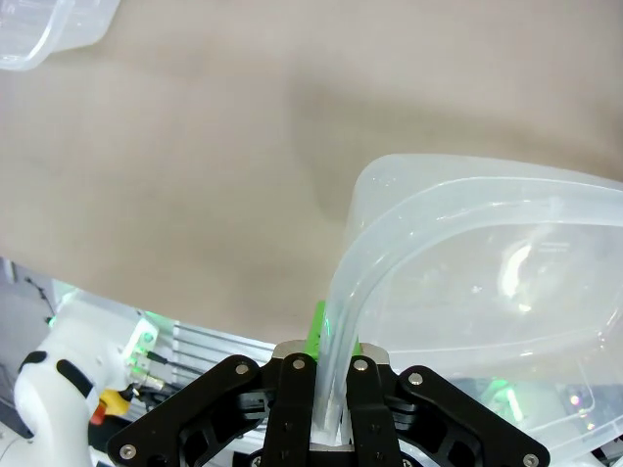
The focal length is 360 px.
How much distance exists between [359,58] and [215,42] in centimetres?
11.5

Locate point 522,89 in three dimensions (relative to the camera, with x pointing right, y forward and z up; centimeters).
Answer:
(18.6, 25.7, 12.8)

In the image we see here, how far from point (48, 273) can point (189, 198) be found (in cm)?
22.4

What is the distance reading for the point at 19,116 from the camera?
264mm

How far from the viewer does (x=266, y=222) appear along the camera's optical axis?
12.28 inches

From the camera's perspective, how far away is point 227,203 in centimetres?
30.5

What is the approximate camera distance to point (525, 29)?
0.234 meters

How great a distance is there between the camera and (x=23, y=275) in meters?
1.266

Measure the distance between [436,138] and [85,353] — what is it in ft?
1.600

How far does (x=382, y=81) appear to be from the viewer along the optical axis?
0.261m

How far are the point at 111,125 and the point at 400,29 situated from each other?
259 mm

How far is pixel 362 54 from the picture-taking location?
253mm

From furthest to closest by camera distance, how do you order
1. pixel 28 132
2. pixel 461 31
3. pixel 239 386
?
pixel 28 132, pixel 461 31, pixel 239 386

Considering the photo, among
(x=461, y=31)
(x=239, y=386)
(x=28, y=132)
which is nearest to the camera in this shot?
(x=239, y=386)

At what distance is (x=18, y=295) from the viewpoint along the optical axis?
130.5 cm

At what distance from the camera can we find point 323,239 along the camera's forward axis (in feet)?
1.044

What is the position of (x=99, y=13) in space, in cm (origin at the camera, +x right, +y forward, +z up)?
(-18.8, 23.1, 19.6)

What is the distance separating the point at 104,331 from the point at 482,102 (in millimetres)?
541

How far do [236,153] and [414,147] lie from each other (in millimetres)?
149

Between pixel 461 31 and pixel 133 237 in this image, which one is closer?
pixel 461 31

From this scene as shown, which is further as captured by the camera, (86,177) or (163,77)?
(86,177)

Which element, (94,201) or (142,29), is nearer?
(142,29)

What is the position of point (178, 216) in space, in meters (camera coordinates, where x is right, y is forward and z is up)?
(-0.122, 0.311, 0.015)
